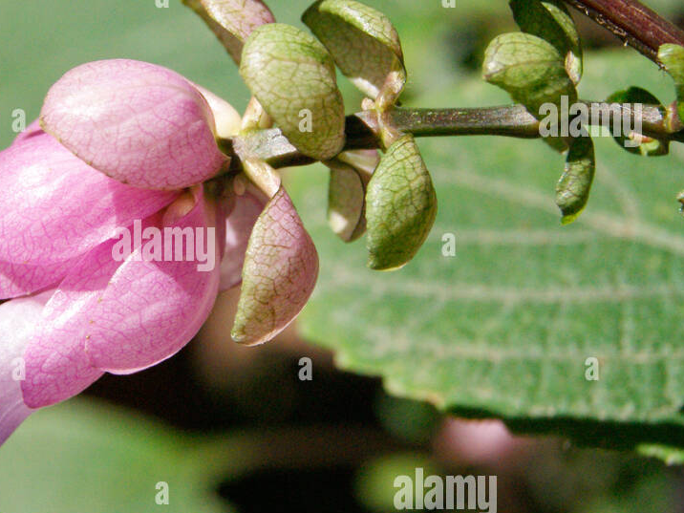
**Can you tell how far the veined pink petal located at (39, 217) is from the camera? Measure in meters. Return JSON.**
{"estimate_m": 0.161}

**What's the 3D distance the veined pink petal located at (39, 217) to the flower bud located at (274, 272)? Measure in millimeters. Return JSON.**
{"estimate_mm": 22}

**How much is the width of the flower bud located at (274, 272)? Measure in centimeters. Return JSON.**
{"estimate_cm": 0.7}

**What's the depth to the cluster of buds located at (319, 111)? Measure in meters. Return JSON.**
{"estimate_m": 0.152}

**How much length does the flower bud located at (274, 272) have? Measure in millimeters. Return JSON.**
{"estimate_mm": 14}

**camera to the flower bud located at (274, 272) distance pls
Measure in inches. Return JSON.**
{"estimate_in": 6.1}

